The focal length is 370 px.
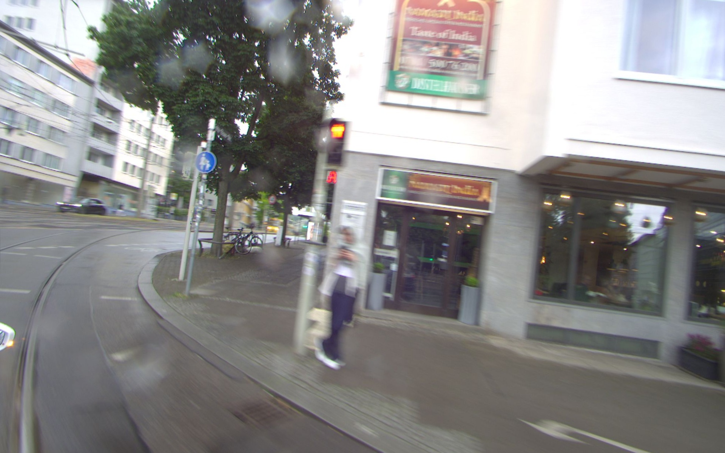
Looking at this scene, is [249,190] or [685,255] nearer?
[685,255]

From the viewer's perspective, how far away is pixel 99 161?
4625cm

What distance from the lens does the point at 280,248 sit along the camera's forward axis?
2240 centimetres

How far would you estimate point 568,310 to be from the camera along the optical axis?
7164 millimetres

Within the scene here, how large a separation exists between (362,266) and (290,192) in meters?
21.5

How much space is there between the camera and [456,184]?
24.4ft

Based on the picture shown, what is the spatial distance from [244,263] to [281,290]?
464cm

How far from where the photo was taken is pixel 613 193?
7.25m

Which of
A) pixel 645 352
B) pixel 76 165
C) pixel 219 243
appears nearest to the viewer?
pixel 645 352

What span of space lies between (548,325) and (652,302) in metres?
2.17

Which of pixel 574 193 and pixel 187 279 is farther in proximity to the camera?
pixel 187 279

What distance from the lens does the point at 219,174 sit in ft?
45.6

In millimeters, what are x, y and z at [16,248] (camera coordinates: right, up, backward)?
(-9305, -293, -9971)

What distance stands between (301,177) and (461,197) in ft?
65.6

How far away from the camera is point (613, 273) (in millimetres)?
17835

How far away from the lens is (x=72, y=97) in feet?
132

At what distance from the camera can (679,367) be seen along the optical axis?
6.83m

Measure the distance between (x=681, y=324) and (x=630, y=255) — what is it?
41.7 feet

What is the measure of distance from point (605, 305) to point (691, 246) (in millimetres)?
1950

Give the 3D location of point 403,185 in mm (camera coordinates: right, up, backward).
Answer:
(797, 1002, -7507)

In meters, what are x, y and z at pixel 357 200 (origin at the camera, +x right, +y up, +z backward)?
(-0.14, 0.70, -7.55)

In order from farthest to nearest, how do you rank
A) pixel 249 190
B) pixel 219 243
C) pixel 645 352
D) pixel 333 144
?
pixel 249 190 → pixel 219 243 → pixel 645 352 → pixel 333 144

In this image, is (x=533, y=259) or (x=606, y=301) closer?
(x=533, y=259)
